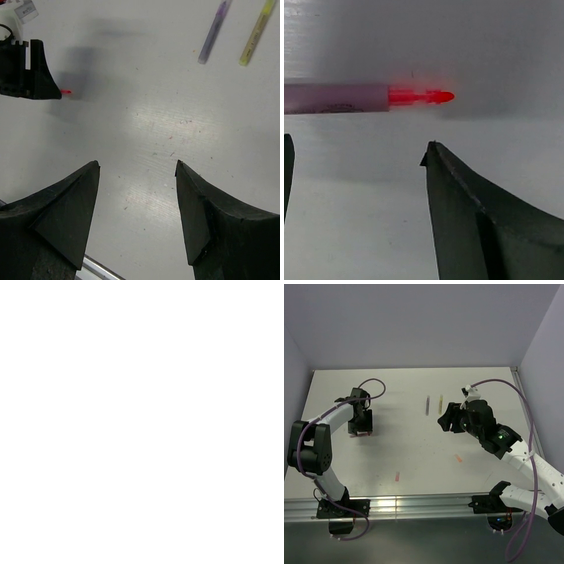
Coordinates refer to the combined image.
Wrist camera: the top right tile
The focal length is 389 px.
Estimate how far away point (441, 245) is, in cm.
11.5
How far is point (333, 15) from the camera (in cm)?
14.1
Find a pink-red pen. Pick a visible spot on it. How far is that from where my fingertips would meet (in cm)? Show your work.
Where the fingertips would meet: pixel (360, 148), depth ≈ 14.9 cm
Pink-red pen: pixel (319, 99), depth ≈ 15.5 cm
Forward = object depth − fingertip depth = 15.5 − 14.9 = 0.6 cm
Right of the fingertips ≈ -1.7 cm
Down from the fingertips ≈ -1.9 cm
Straight-line distance = √(forward² + right² + down²) = √(0.6² + (-1.7)² + (-1.9)²) = 2.6 cm
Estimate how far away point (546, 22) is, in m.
0.138
